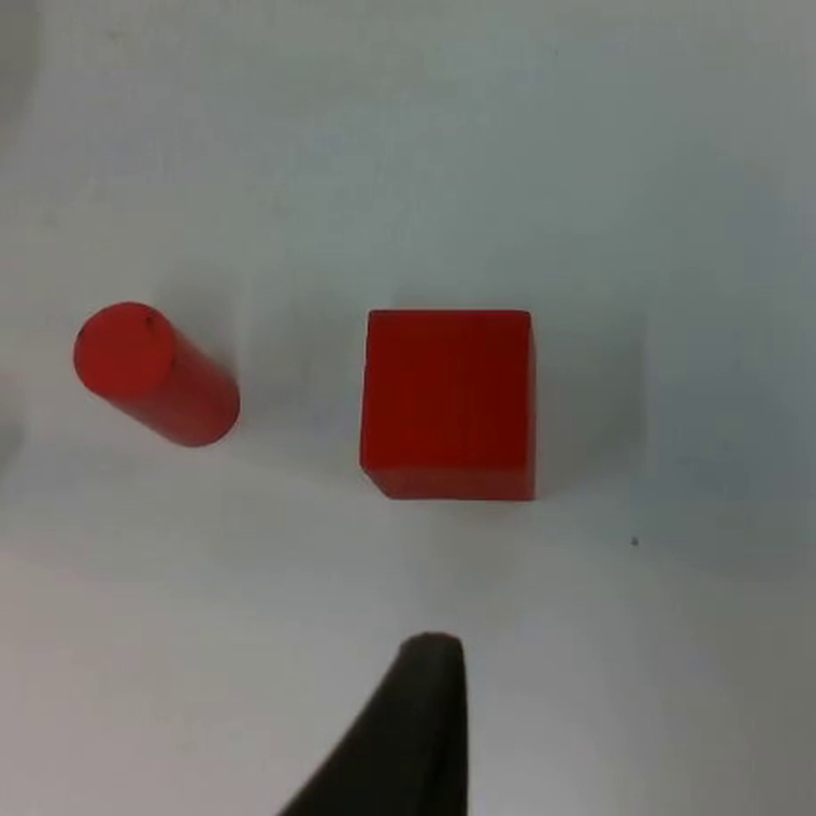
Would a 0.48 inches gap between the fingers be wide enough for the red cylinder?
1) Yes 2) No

2

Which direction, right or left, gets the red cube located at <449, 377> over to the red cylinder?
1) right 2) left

2

